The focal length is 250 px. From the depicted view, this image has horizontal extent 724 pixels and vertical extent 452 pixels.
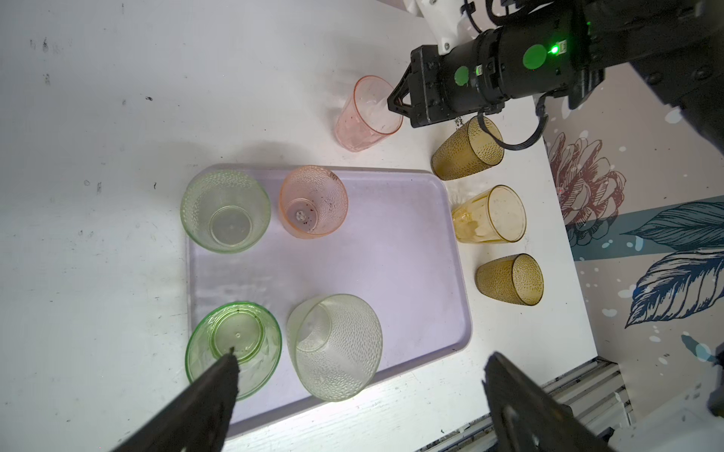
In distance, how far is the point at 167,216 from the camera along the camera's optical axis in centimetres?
28.1

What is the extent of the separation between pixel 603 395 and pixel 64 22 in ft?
3.339

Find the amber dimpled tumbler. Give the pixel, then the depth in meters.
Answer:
(466, 151), 0.374 meters

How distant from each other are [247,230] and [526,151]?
61.4 cm

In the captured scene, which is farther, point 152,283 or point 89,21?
point 89,21

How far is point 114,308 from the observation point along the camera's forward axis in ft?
0.814

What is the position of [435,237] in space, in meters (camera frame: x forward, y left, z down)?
(0.426, -0.124, 0.027)

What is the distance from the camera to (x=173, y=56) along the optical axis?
0.317 m

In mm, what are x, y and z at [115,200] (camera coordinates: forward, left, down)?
(265, 255, -19)

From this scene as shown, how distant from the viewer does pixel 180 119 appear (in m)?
0.306

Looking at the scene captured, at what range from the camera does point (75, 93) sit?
270mm

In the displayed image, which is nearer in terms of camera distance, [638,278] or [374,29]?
[374,29]

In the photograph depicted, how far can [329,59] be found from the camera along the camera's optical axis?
0.414 meters

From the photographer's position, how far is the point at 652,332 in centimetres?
51.6

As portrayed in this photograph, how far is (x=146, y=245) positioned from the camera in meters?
0.268

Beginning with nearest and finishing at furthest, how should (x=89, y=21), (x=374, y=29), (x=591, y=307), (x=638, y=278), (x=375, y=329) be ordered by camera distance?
(x=375, y=329), (x=89, y=21), (x=374, y=29), (x=638, y=278), (x=591, y=307)

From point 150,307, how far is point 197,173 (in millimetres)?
142

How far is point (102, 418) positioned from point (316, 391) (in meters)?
0.204
